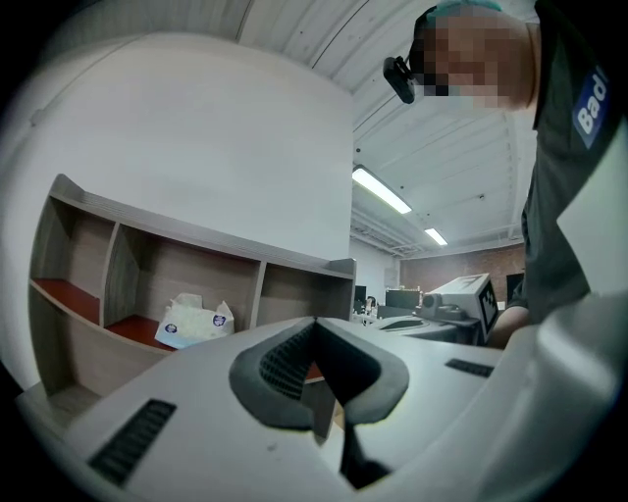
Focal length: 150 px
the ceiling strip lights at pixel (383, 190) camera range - 1.66 metres
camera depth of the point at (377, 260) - 4.69 metres
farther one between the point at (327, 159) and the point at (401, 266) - The point at (401, 266)
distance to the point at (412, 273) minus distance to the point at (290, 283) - 4.30 metres
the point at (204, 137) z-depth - 0.35 metres
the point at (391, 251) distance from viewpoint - 4.58 metres
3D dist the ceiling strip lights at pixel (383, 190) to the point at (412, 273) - 4.41 metres
